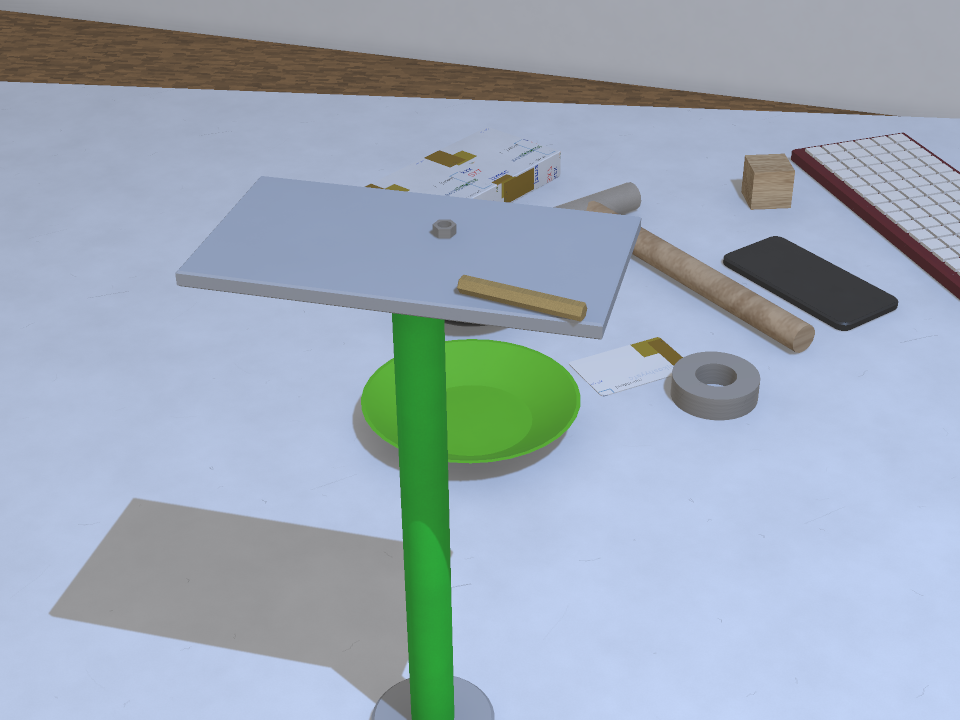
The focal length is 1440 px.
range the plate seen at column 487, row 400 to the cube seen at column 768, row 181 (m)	0.42
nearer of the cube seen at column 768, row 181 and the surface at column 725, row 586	surface at column 725, row 586
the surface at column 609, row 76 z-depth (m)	3.71
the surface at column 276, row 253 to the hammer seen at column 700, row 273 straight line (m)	0.64
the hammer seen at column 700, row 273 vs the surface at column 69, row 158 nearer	hammer seen at column 700, row 273
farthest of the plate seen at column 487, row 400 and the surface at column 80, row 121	surface at column 80, row 121
